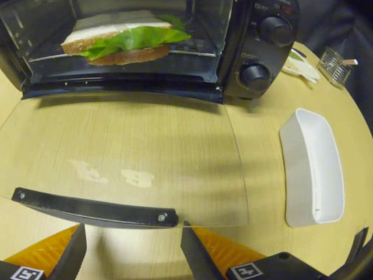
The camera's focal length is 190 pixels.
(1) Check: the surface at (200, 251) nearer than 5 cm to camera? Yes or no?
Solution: no
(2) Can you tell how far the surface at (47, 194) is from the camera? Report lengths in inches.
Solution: 5.9 in
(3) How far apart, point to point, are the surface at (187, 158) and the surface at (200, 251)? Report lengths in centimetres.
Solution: 12.1 cm
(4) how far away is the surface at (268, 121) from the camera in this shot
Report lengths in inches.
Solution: 9.8 in
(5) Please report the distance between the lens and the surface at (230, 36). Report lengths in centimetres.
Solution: 16.1 cm
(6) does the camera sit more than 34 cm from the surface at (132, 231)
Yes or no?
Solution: no
